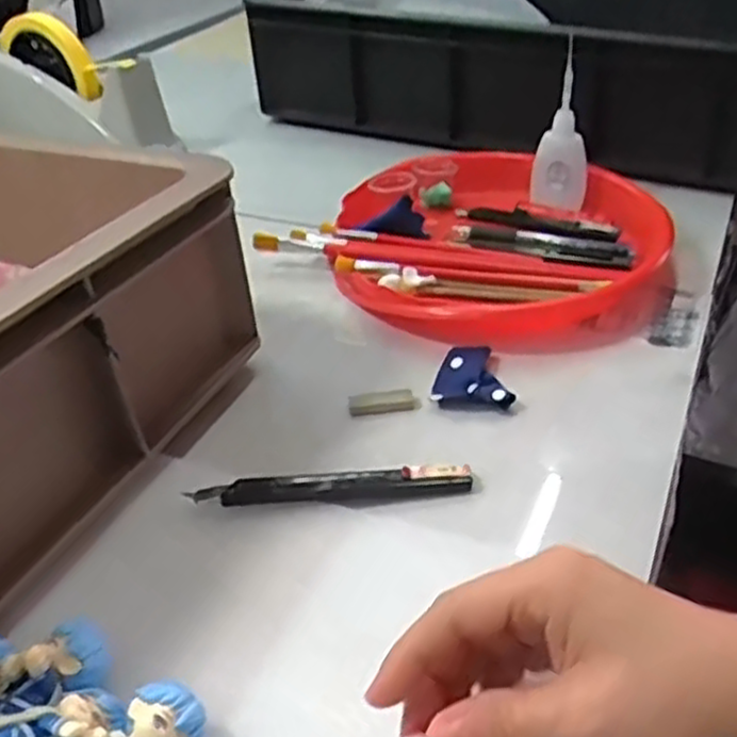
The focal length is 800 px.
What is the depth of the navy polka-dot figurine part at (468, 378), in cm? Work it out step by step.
Edge pixels: (430, 395), (516, 395)
True size ≈ 5.1 cm
Size in the image = 516 - 430 = 86 px
Distance from the camera = focal length · true size / size in the image = 800 · 5.1 / 86 = 47.4 cm
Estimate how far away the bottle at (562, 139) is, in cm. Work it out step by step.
Edge pixels: (571, 34), (543, 206)
True size ≈ 13.7 cm
Size in the image = √((571 - 543)² + (206 - 34)²) = 174 px
Distance from the camera = focal length · true size / size in the image = 800 · 13.7 / 174 = 63.0 cm
